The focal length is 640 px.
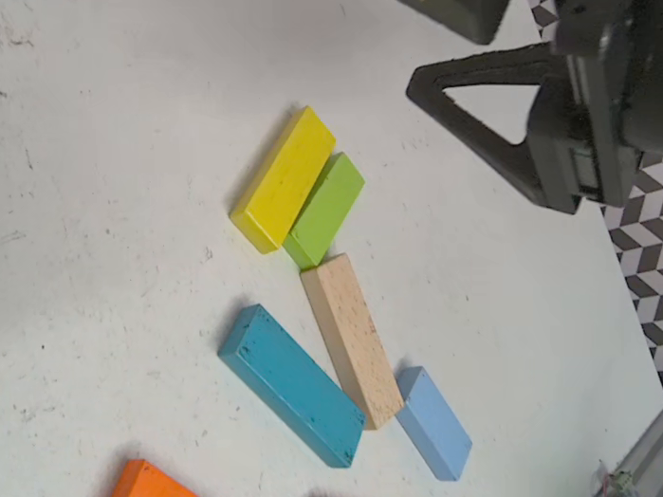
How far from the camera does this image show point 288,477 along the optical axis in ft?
1.110

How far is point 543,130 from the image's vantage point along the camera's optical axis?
0.754 ft

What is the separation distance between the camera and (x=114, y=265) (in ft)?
0.926

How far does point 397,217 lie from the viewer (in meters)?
0.457

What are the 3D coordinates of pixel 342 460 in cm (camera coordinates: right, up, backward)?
(0.2, -10.1, -35.1)

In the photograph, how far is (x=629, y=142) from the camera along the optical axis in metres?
0.224

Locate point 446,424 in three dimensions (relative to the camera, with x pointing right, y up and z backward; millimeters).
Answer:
(64, -97, -423)

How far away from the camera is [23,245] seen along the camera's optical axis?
0.251 metres

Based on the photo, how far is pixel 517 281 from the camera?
1.837ft

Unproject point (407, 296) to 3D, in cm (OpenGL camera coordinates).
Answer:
(4.6, -2.7, -44.6)

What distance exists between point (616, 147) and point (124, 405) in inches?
8.28

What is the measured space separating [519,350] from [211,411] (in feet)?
0.972

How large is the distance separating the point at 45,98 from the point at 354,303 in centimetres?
20.2

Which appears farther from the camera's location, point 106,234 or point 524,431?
point 524,431

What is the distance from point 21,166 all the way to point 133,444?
12.2cm

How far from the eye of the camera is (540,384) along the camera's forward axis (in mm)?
544

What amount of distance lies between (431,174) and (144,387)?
28.9cm

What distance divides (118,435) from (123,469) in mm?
13

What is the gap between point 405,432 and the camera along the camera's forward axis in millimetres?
414
